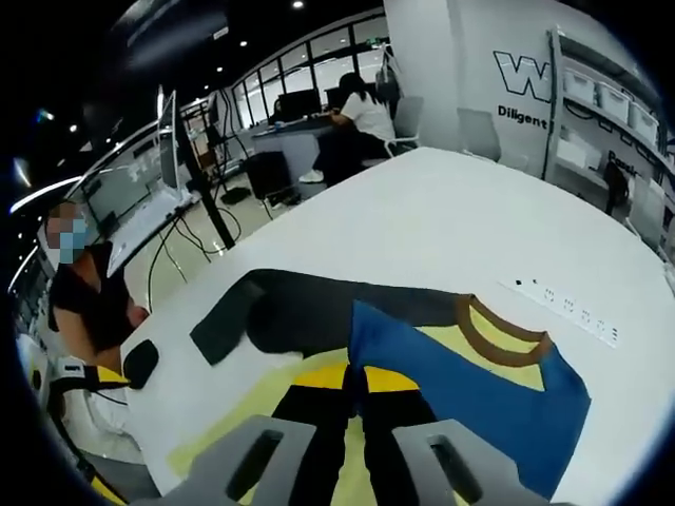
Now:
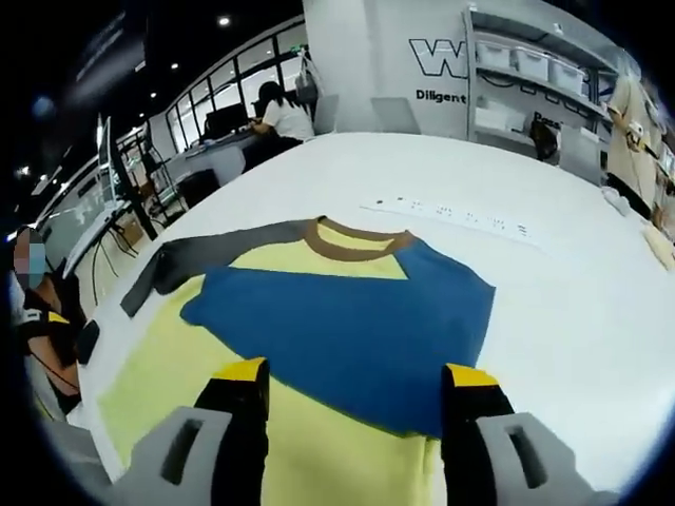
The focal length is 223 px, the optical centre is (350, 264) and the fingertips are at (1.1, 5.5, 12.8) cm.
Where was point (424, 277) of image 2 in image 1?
[555, 391]
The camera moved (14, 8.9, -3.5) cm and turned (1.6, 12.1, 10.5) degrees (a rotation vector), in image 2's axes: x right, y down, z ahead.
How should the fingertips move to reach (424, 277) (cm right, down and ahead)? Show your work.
Match in image 1: (555, 391)
Lens distortion: too large to triangulate
Estimated depth: about 21.0 cm
Right of the camera: about 7.3 cm
Down from the camera: about 1.3 cm
Offset = (right, down, depth) - fingertips = (7.3, 1.3, 21.0) - (1.1, 5.5, 12.8) = (6.2, -4.2, 8.2) cm
If I closed now, would that point be between the fingertips? no
